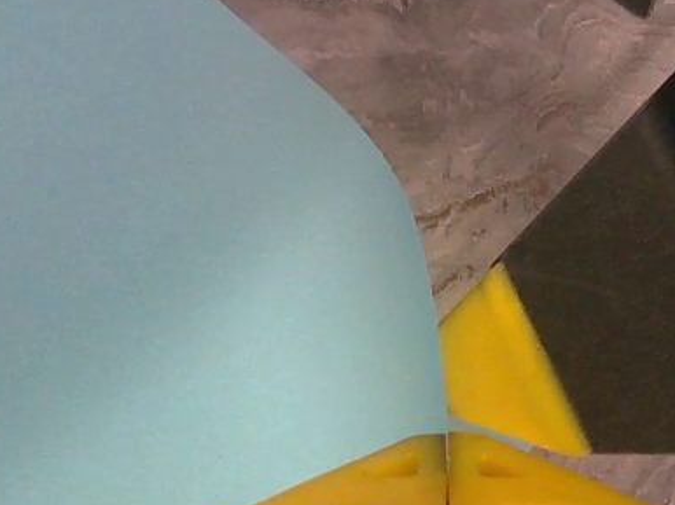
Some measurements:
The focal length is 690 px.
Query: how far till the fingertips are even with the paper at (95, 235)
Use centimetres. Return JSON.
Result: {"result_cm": 5.1}
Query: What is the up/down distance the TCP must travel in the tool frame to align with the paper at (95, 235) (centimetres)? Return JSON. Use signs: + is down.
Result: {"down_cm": -1.0}
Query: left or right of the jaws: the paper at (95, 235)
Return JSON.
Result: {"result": "left"}
